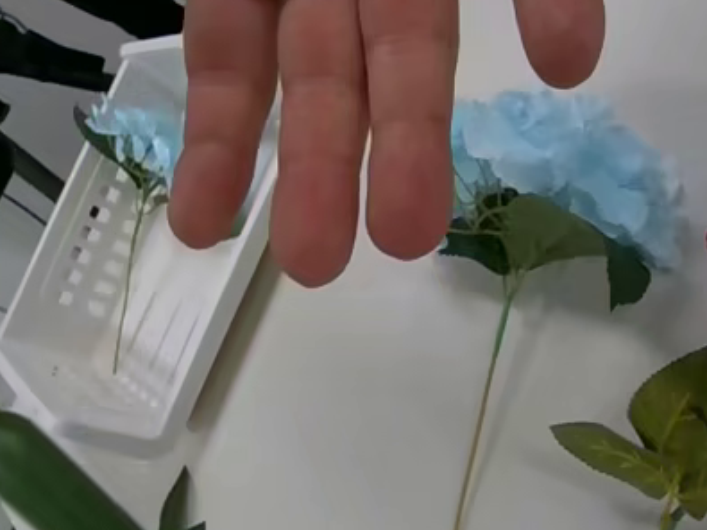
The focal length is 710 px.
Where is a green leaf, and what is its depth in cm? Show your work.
Position in the image: (602, 448)
Edge pixels: (557, 425), (672, 485)
Apparent span = √((672 − 557)² + (485 − 425)²) = 130 px
True span ≈ 5.5 cm
Distance from the camera = focal length × true span / apparent span = 710 × 5.5 / 130 = 30.0 cm
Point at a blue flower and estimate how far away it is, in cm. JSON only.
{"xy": [579, 154], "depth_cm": 35.0}
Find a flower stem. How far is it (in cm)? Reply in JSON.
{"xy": [668, 525], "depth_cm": 30.9}
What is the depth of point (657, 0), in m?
0.441
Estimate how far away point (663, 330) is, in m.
0.366
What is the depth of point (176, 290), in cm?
72.9
